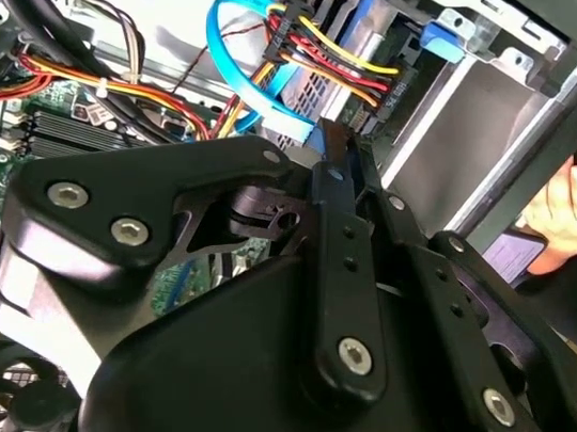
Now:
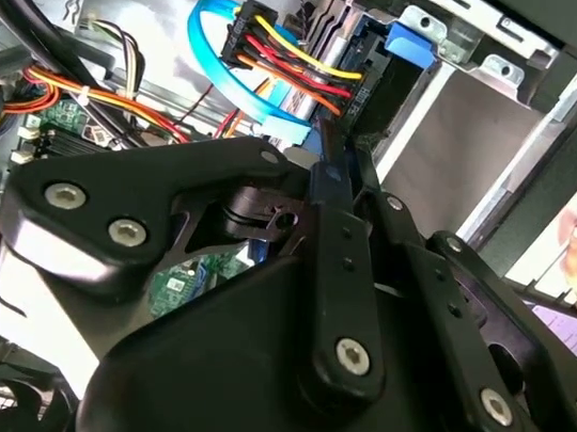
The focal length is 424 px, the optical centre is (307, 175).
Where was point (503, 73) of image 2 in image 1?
[517, 62]
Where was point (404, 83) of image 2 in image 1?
[428, 73]
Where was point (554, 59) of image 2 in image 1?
[562, 52]
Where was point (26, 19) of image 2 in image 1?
[42, 17]
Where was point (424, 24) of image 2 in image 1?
[457, 23]
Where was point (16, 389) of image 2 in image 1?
[32, 364]
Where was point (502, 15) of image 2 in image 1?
[527, 18]
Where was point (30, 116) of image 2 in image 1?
[13, 99]
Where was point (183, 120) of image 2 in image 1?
[174, 91]
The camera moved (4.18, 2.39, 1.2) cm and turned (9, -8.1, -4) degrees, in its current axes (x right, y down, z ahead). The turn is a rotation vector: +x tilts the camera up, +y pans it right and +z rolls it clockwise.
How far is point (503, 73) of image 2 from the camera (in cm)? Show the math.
Match in image 1: (517, 62)
Lens distortion: small
Corrected for the turn = (517, 62) rotated by (-9, 8.1, 4) degrees = (596, 142)
Shift in x = 596 - 503 = 93 px
Pixels from centre = 596 - 307 = 289 px
Depth = (focal length * move right - pixels from centre * move ahead) / shift = (424 * 4.18 - 289 * 1.2) / 93 = (1772.32 - 346.8) / 93 = 1425.52 / 93 = 15.3 cm
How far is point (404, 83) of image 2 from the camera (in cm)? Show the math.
Match in image 1: (428, 73)
Lens distortion: small
Corrected for the turn = (428, 73) rotated by (-9, 8.1, 4) degrees = (497, 149)
Shift in x = 497 - 404 = 93 px
Pixels from centre = 497 - 307 = 190 px
Depth = (focal length * move right - pixels from centre * move ahead) / shift = (424 * 4.18 - 190 * 1.2) / 93 = (1772.32 - 228) / 93 = 1544.32 / 93 = 16.6 cm
